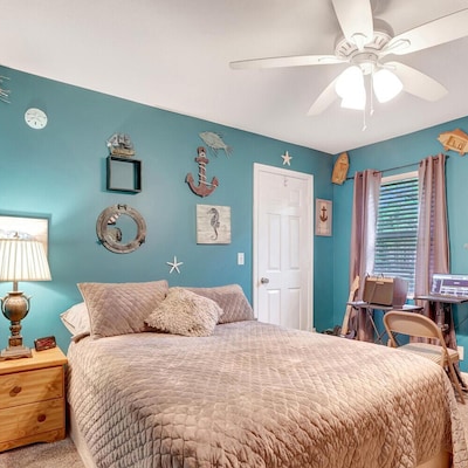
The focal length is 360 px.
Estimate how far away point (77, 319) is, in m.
2.475
